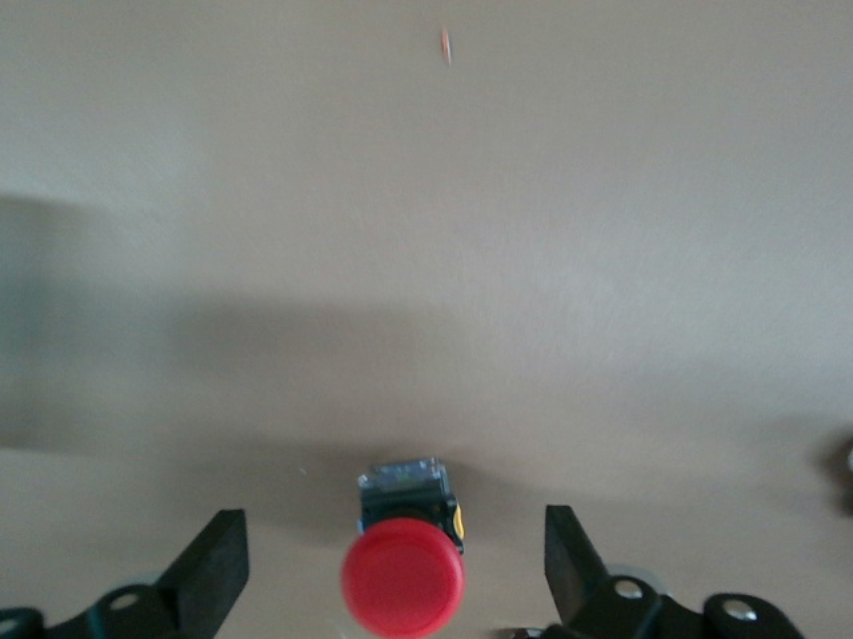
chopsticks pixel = not in this picture
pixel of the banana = not visible
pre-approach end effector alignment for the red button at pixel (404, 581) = right by 2 mm, then down by 14 mm
